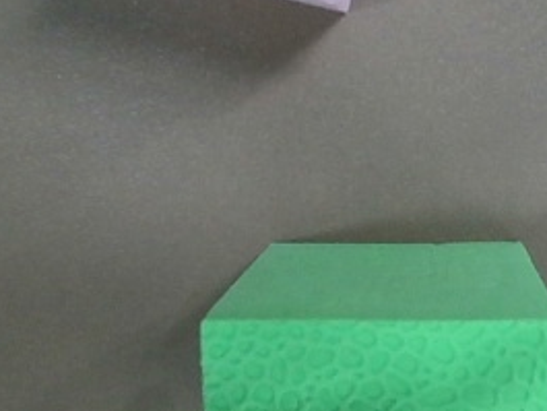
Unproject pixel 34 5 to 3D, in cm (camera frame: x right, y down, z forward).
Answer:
(-5.6, -4.7, 19.6)

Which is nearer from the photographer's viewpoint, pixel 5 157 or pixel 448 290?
pixel 448 290

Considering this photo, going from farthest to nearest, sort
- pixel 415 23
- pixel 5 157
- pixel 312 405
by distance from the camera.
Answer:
pixel 5 157 > pixel 415 23 > pixel 312 405

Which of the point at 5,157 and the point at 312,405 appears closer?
the point at 312,405

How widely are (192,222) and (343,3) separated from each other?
0.210 ft

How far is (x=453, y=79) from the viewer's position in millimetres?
180

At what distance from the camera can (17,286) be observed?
209 mm

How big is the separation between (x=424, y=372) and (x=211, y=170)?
0.085 meters

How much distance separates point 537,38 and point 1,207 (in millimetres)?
135

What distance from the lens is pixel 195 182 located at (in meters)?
0.196

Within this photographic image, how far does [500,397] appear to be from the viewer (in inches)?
4.98

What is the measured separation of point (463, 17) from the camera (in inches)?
6.99

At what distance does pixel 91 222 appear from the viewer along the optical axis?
20.3 cm

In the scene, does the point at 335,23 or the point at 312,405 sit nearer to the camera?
the point at 312,405

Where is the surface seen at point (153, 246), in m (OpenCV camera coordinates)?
(-0.028, 0.010, 0.201)

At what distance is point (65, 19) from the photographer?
19.6cm

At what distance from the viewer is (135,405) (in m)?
0.209

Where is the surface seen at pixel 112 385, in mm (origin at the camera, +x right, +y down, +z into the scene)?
(-39, 44, 209)

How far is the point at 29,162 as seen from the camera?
8.00 inches

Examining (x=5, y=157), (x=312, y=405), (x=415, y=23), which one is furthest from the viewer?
(x=5, y=157)

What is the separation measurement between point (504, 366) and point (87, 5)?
0.420 ft

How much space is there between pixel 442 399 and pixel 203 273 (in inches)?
3.34
